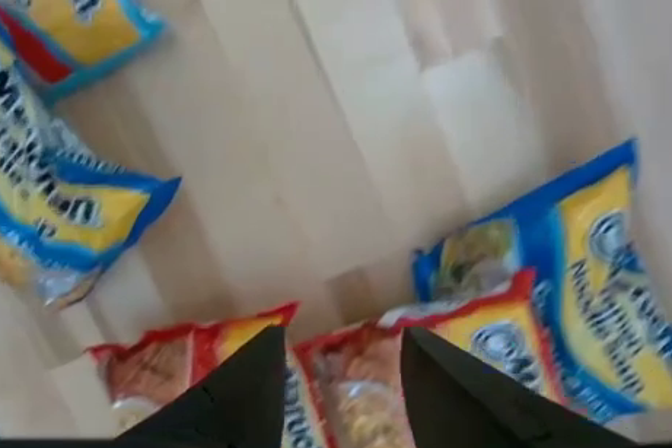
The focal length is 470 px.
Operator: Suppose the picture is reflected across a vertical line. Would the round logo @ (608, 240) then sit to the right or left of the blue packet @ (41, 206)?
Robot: left
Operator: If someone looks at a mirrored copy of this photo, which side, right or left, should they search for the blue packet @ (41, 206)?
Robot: right
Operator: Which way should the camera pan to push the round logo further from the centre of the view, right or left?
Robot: left
